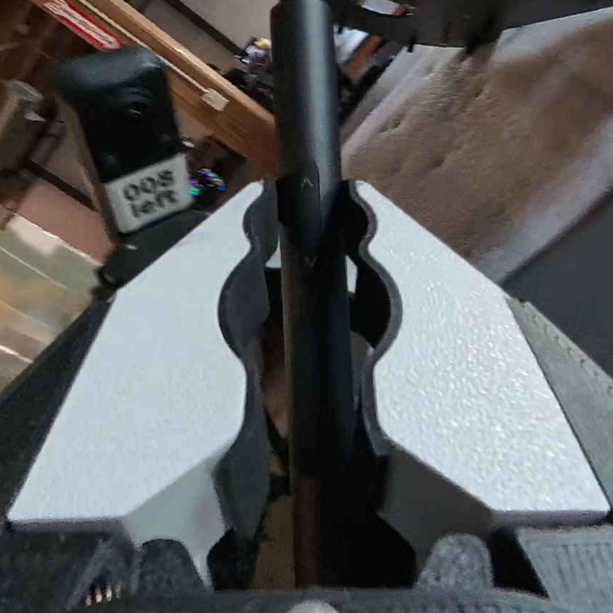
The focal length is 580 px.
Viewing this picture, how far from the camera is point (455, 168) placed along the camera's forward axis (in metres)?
0.31

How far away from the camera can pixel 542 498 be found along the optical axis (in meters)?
0.07

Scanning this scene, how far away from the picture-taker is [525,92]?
0.28m

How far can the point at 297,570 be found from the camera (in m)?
0.15

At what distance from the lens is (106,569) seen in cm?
6.5

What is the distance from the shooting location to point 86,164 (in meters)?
0.25

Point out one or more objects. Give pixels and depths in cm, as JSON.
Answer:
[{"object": "grey foam sheet", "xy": [564, 82], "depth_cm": 25.8}, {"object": "slim black pen-shaped electric screwdriver", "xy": [305, 82], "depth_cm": 13.6}]

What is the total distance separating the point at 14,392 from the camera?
8.2cm

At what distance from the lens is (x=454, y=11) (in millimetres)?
321
